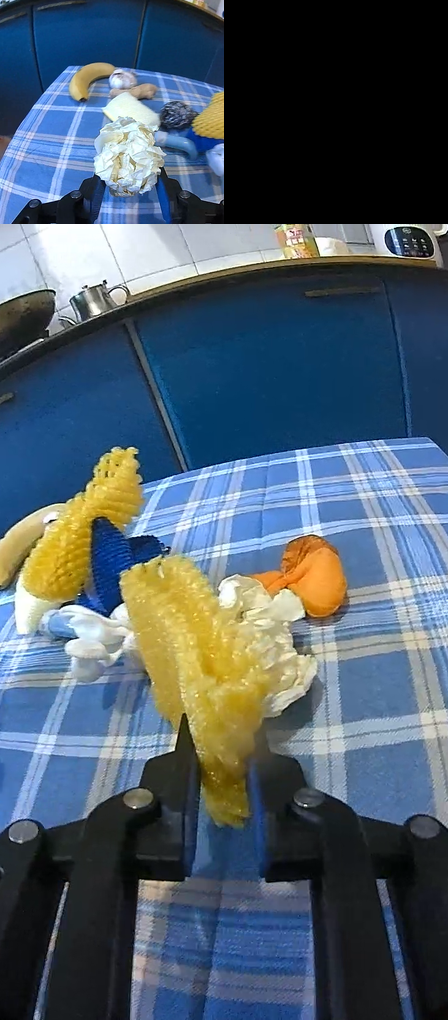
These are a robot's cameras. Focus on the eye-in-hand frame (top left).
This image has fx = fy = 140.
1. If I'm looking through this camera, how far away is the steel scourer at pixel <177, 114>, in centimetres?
20.0 centimetres
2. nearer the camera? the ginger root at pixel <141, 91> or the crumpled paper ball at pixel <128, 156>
the crumpled paper ball
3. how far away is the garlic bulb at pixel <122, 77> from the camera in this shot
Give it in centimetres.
26.4 centimetres
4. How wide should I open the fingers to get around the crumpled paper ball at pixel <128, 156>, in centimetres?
4.7 centimetres
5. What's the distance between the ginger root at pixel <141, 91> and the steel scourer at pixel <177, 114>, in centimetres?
8.9 centimetres
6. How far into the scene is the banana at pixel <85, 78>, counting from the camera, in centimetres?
25.9 centimetres
